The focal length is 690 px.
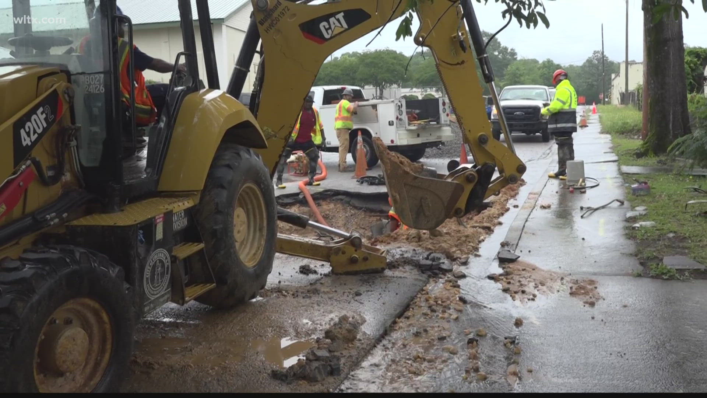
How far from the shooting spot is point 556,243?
848 cm

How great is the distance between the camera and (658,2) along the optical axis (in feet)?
15.3

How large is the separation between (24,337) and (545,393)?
2954 millimetres

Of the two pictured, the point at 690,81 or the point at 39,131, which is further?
the point at 690,81

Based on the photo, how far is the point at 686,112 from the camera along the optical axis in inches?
627

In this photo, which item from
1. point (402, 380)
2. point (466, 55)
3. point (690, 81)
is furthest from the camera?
point (690, 81)

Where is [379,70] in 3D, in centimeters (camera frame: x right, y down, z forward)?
(168, -823, 4406)

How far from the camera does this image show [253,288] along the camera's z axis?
5.63 metres

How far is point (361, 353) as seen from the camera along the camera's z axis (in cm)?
484

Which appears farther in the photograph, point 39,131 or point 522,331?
point 522,331

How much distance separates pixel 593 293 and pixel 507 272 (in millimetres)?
976

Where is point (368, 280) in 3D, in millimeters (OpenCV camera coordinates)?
(147, 799, 6781)

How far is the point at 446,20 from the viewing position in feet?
22.8

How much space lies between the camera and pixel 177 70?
5.27m

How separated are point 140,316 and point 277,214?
265 cm

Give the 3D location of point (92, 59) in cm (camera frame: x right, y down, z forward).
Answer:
(-158, -84, 418)

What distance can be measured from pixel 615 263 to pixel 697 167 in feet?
13.0

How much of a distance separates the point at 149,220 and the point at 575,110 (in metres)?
11.4

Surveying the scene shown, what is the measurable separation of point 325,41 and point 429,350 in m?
3.19

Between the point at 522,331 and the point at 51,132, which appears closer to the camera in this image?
the point at 51,132

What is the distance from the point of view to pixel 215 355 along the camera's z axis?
4.82 meters

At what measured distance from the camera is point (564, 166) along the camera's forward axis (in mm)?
14133

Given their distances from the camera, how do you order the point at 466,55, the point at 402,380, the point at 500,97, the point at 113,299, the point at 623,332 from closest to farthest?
the point at 113,299 → the point at 402,380 → the point at 623,332 → the point at 466,55 → the point at 500,97
